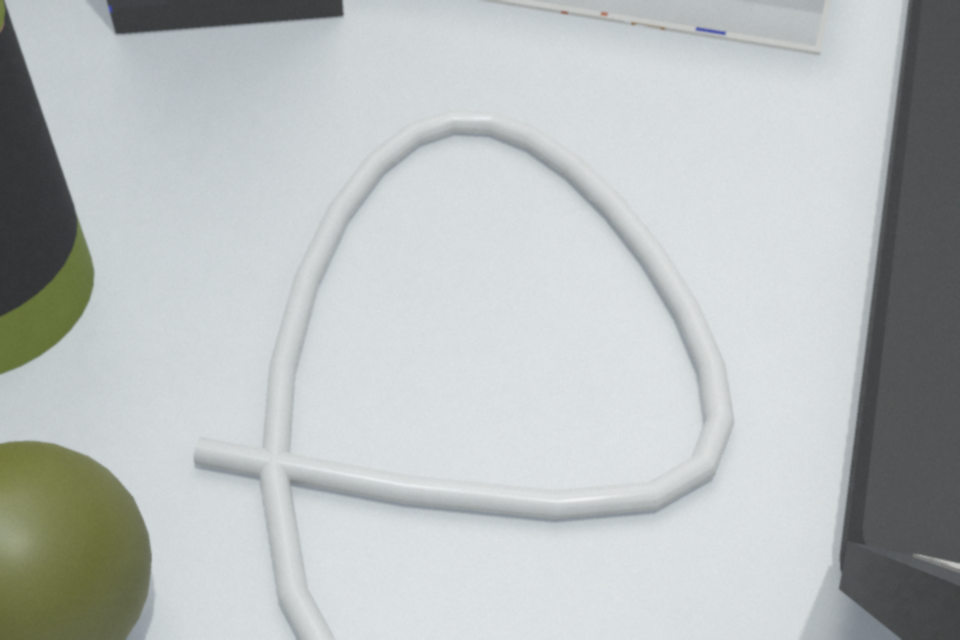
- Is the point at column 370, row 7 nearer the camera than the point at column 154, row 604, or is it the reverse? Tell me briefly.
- Closer: the point at column 154, row 604
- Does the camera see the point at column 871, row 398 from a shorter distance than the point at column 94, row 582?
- No.
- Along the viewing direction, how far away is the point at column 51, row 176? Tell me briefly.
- 25.7 cm, roughly.
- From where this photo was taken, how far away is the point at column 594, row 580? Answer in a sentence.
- It's roughly 23.7 cm from the lens.
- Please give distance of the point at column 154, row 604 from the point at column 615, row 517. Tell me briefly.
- 8.1 cm or so.
